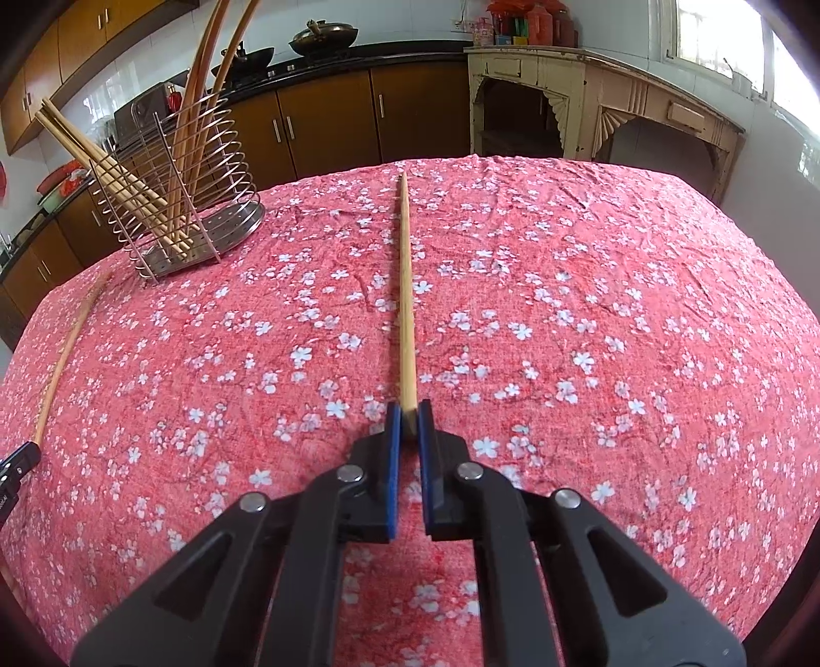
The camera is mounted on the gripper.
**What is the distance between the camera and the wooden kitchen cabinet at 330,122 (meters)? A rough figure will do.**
1.02 m

